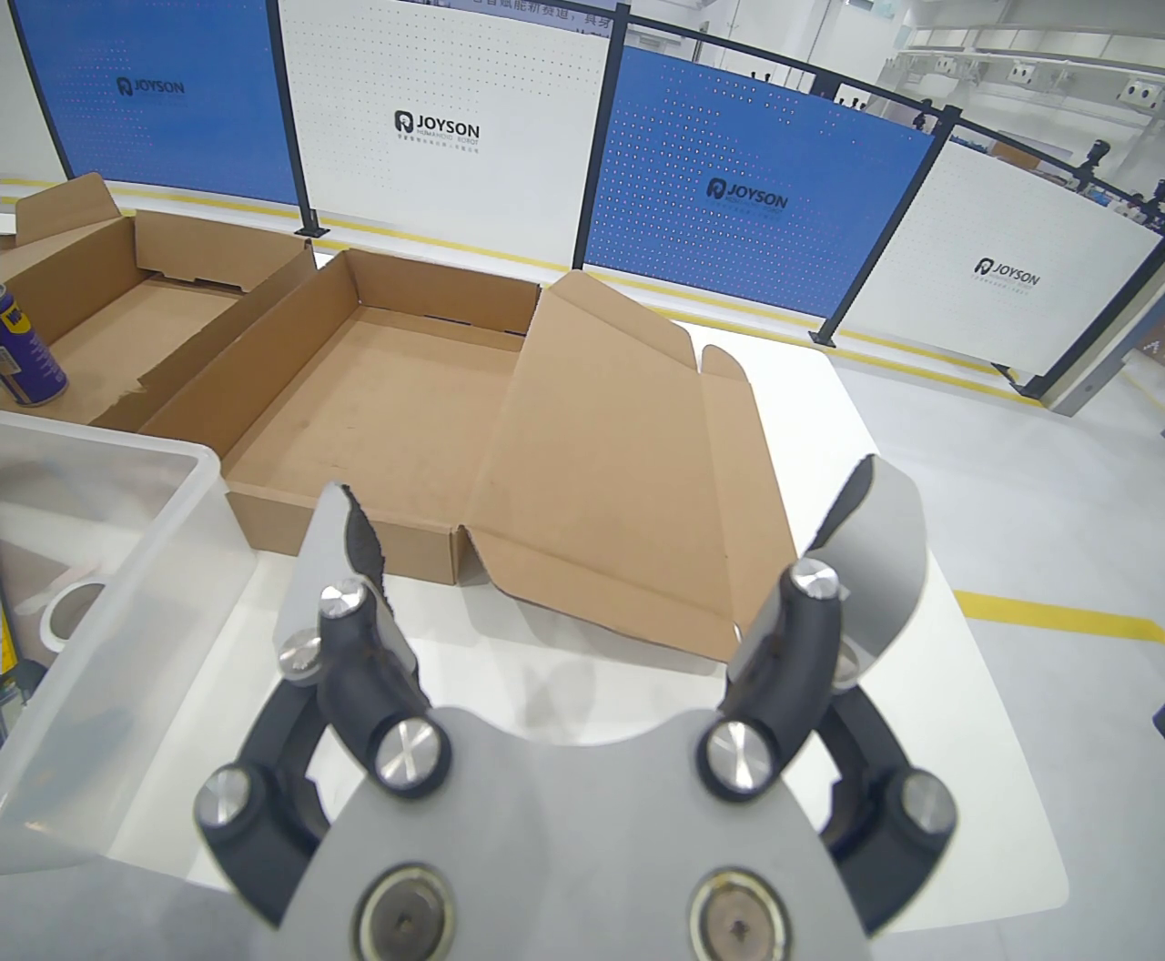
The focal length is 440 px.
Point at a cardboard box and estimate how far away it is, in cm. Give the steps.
Pixel: (604, 471)
Opposite edges: (214, 360), (779, 497)
Apparent size = √((779 - 214)² + (497 - 360)²) = 581 px
True size ≈ 48.1 cm
Depth = focal length × true size / apparent size = 440 × 48.1 / 581 = 36.4 cm
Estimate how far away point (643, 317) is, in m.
0.507
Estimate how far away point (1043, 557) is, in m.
1.509
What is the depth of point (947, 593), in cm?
36.3
